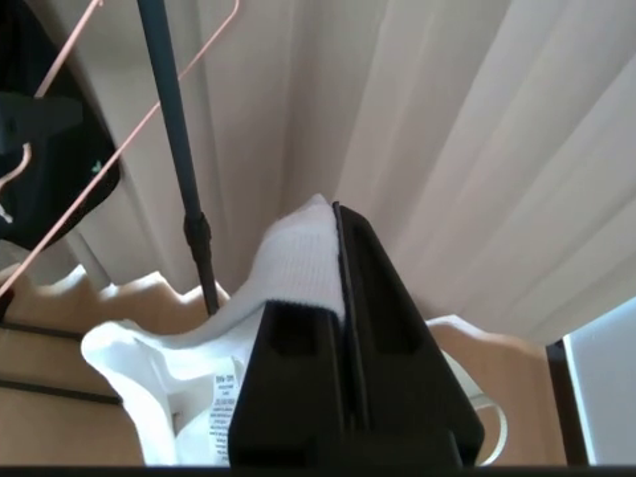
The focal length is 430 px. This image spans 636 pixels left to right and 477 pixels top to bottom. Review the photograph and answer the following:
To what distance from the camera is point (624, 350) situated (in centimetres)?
112.5

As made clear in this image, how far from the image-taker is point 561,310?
1227 mm

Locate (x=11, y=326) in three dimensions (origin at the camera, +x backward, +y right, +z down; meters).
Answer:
(-1.247, -0.923, 0.265)

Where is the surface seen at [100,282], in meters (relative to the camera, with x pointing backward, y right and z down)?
(-1.270, -0.657, 0.134)

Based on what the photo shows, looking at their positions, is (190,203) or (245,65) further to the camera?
(245,65)

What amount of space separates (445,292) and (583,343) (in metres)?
0.439

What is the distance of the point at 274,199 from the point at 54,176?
0.477 metres

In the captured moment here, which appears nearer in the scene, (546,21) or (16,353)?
(546,21)

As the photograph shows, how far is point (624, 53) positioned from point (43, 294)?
153.4 cm

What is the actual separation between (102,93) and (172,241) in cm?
48.0

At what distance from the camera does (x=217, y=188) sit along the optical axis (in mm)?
913

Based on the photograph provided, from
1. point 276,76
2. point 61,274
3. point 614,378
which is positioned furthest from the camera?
point 61,274

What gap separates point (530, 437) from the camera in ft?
4.222

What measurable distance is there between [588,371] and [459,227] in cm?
65.5

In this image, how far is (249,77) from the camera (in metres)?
0.704

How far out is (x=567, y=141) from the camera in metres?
0.729

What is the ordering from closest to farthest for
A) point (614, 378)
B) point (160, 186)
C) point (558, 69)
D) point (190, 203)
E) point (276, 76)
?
point (190, 203) < point (558, 69) < point (276, 76) < point (160, 186) < point (614, 378)

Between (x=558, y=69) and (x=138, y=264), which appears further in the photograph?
(x=138, y=264)

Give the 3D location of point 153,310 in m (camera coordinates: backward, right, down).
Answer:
(-1.346, -0.523, 0.229)

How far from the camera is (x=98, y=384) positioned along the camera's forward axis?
1.197 m

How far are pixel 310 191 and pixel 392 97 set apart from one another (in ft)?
0.951

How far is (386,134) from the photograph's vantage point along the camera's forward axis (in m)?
0.781

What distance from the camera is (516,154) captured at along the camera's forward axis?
2.521ft
